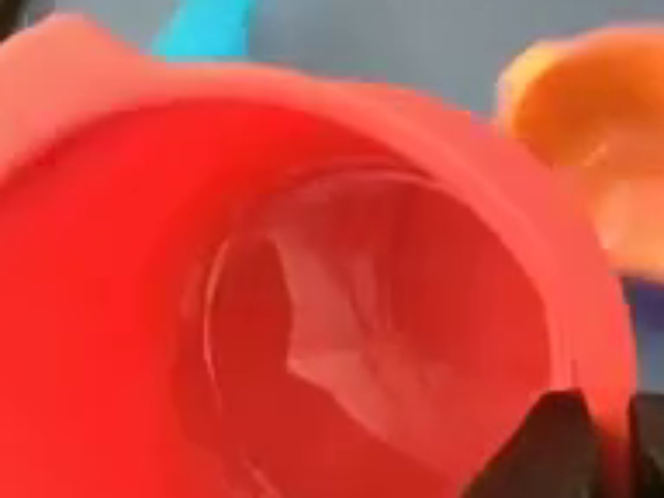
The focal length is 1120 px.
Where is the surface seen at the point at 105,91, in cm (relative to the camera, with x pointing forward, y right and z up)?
(11.8, -2.2, 1.6)

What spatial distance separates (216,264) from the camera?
5.93 inches

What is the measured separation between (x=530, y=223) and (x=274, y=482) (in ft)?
0.216

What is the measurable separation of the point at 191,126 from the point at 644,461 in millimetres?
69

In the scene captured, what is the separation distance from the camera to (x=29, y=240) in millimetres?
132

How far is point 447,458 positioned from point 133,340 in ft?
0.140

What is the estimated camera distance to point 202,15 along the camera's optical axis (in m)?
0.436

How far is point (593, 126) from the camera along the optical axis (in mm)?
362

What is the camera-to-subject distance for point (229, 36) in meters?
0.425

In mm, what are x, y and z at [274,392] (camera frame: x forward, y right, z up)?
(152, -7, -19)

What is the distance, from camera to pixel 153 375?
14.9 cm

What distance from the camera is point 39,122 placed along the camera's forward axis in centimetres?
12.2

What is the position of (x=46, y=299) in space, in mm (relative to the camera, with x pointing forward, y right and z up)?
(137, -32, -6)

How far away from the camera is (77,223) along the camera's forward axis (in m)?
0.135

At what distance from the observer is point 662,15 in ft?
1.355

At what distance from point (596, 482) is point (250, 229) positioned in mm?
75
